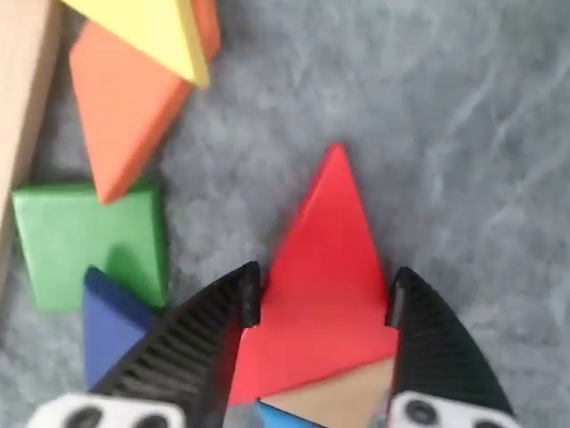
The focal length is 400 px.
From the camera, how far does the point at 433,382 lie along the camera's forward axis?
0.263ft

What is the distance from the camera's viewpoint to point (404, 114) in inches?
4.21

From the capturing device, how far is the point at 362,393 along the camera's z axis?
0.426 ft

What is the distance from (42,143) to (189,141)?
1.58 inches

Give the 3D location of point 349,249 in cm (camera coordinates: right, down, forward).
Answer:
(1.9, 1.1, 11.0)

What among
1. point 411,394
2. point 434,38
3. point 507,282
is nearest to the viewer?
point 411,394

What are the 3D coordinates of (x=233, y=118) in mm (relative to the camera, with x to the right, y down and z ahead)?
(-12, -24, 108)

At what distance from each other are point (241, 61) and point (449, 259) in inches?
3.21

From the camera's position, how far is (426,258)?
12.1 cm

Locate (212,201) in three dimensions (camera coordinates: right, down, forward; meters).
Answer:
(-0.019, -0.002, 0.116)

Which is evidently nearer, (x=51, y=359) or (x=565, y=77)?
(x=565, y=77)

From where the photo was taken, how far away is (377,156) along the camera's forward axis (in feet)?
0.36

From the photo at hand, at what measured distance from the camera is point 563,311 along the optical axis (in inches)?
4.96

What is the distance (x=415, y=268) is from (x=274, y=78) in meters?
0.07

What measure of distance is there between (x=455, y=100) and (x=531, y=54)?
21 millimetres

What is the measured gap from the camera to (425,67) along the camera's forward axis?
10.3 centimetres

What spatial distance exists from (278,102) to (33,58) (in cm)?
5.8

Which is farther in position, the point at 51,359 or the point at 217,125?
the point at 51,359

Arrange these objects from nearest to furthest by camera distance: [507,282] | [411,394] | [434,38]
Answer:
[411,394] < [434,38] < [507,282]

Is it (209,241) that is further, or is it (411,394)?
(209,241)

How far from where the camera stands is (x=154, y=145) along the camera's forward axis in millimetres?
100

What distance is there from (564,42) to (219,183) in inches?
3.76

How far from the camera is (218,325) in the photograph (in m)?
0.09
